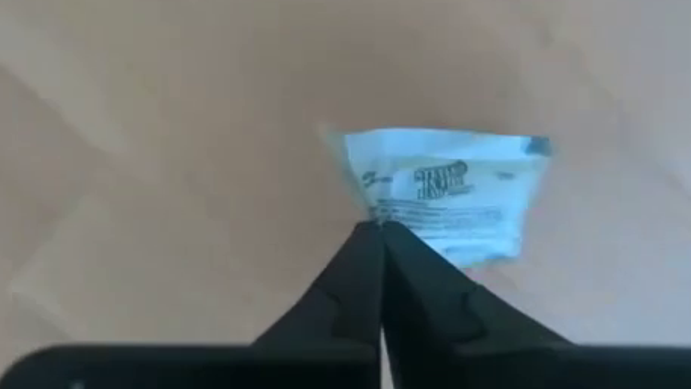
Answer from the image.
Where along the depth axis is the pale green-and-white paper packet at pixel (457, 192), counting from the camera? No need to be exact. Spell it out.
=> five inches
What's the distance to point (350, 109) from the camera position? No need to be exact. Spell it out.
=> five inches
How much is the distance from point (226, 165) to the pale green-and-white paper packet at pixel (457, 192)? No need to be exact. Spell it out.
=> two inches
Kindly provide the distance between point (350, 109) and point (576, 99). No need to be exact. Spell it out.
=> two inches
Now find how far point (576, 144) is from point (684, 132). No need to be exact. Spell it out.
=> one inch
